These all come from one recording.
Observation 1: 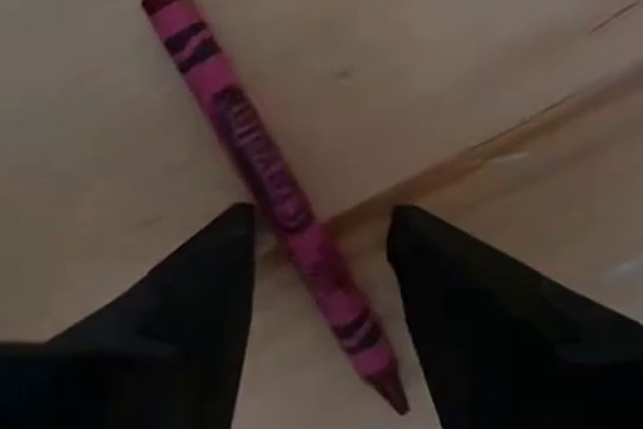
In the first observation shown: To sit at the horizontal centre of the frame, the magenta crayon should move right.
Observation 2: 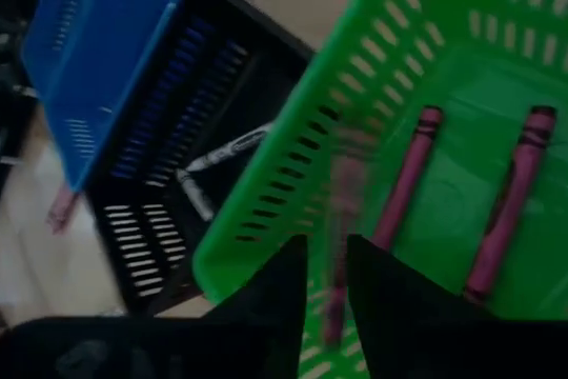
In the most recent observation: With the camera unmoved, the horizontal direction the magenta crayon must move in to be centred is left.
